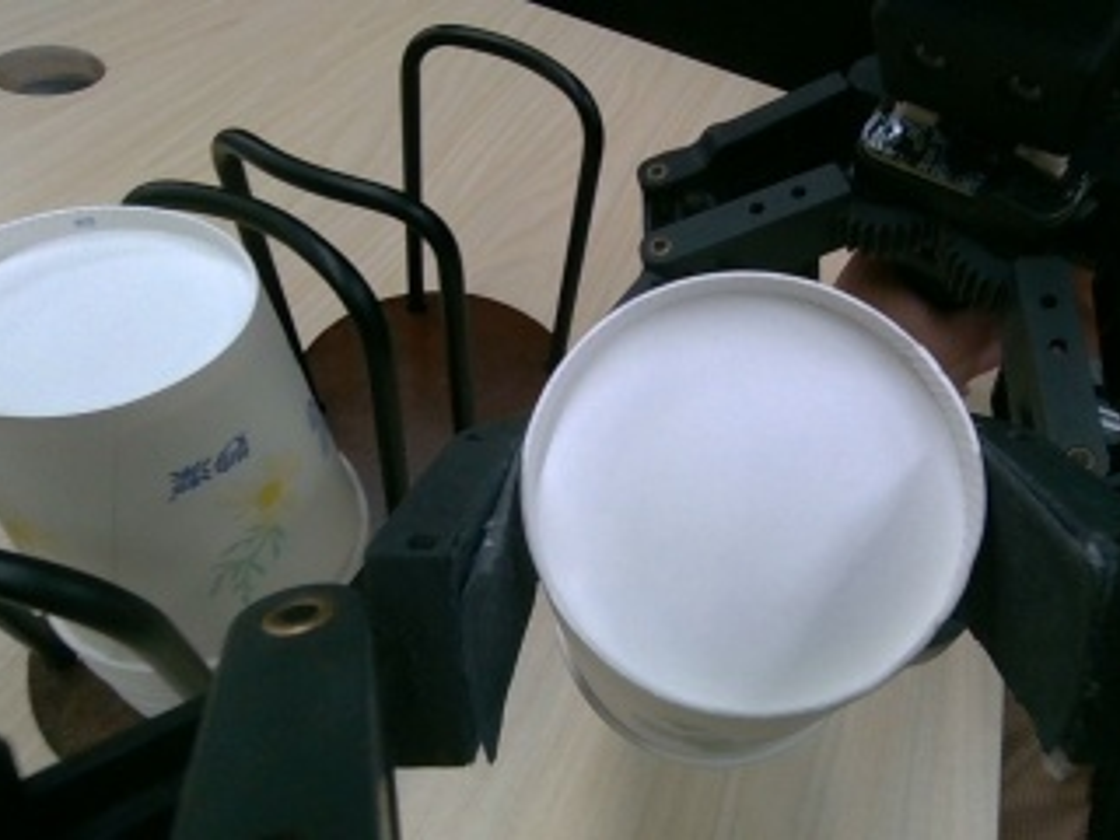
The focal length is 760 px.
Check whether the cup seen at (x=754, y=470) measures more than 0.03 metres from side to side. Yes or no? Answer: Yes
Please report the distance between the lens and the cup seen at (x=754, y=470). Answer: 86 millimetres
